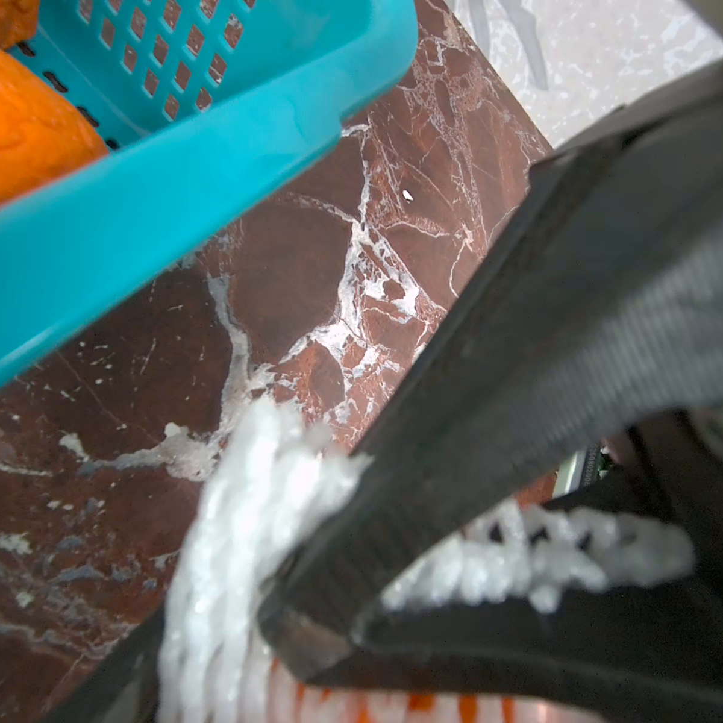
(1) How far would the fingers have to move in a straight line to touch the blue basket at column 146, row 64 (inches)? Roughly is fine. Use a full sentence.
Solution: The straight-line distance between the gripper tips and the blue basket at column 146, row 64 is 7 inches.
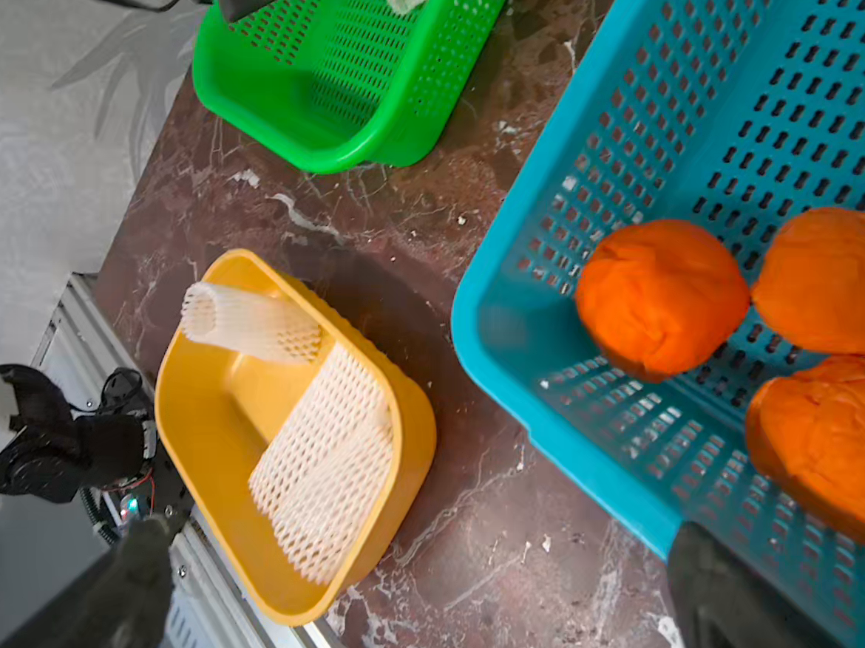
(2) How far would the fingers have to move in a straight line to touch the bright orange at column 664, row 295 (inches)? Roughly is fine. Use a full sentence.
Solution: The straight-line distance between the gripper tips and the bright orange at column 664, row 295 is 7 inches.
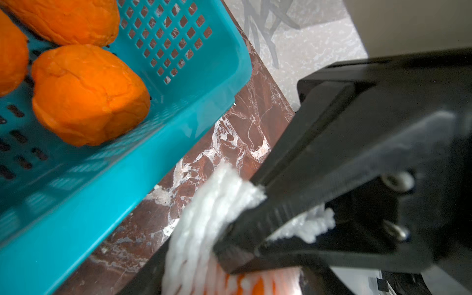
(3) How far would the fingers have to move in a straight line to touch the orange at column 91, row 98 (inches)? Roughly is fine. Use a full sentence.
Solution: The straight-line distance between the gripper tips and the orange at column 91, row 98 is 5 inches.
